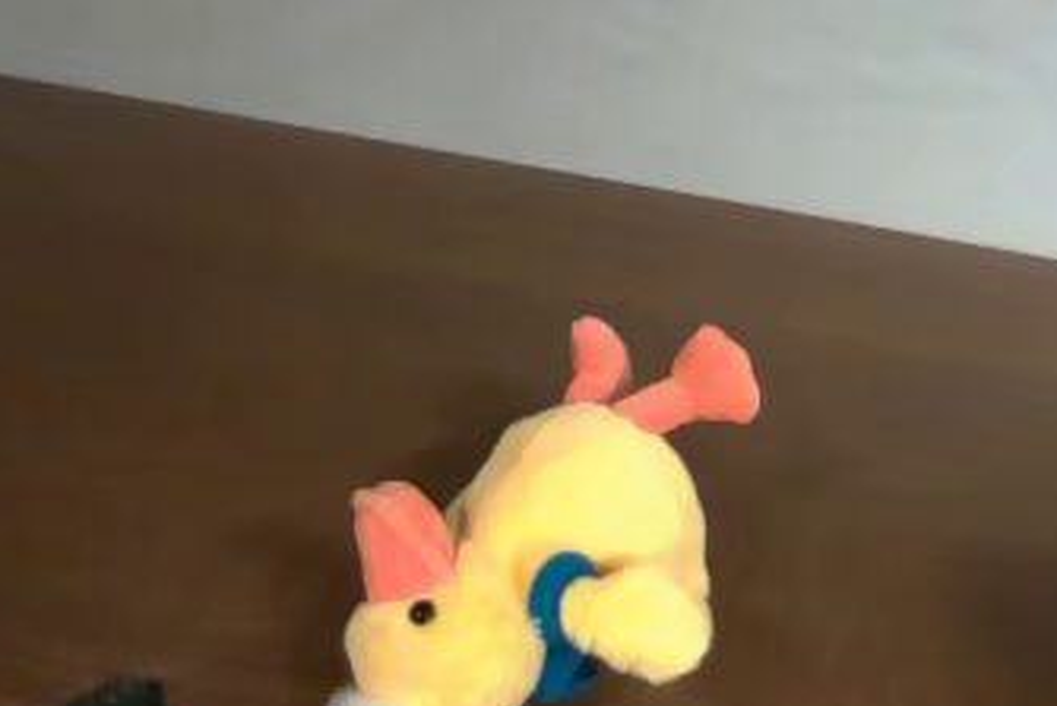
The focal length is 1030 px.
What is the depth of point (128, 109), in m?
0.597
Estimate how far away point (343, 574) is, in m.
0.319
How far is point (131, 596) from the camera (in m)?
0.299
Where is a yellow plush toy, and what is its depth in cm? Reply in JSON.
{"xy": [536, 584], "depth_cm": 26.7}
